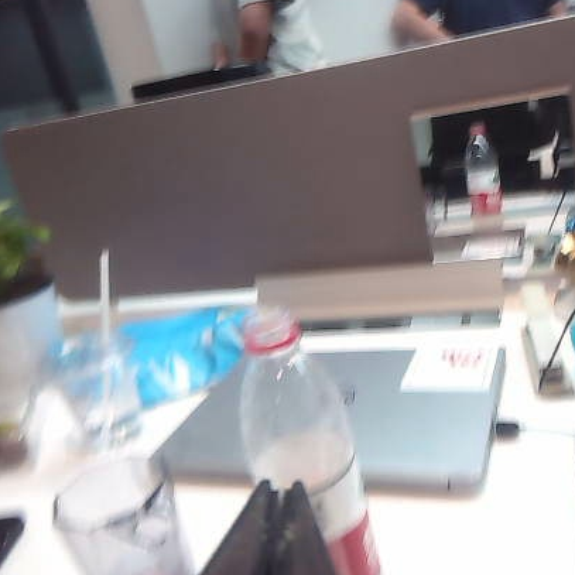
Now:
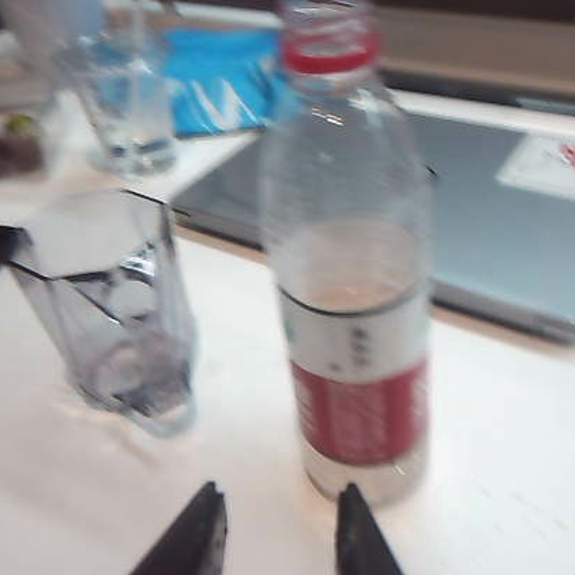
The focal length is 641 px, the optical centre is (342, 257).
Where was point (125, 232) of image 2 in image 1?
[131, 488]
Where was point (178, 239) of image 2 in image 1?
hidden
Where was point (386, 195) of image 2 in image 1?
[316, 412]
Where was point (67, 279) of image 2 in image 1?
[102, 528]
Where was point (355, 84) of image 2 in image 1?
[286, 353]
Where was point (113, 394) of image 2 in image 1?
out of view
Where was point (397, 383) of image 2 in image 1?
[351, 538]
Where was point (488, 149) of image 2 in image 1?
[389, 367]
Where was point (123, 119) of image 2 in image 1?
[98, 407]
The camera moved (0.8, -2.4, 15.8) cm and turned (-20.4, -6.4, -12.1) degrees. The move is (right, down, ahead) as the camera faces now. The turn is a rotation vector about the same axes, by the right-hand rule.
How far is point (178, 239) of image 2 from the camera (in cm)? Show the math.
Match in image 1: hidden, so can't triangulate
Depth by eye ≈ 49.7 cm
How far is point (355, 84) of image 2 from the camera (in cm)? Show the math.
Match in image 1: (286, 353)
Lens distortion: small
With the camera's turn undone = (286, 353) rotated by (20.4, 6.4, 12.1) degrees = (363, 117)
Disparity in y = 117 - 84 = 33 px
Pixels from centre = 117 - 257 = -140 px
Depth = (focal length * move down - pixels from centre * move ahead) / disparity = (641 * (-2.4) - (-140) * 15.8) / 33 = (-1538.4 - (-2212)) / 33 = 673.6 / 33 = 20.4 cm
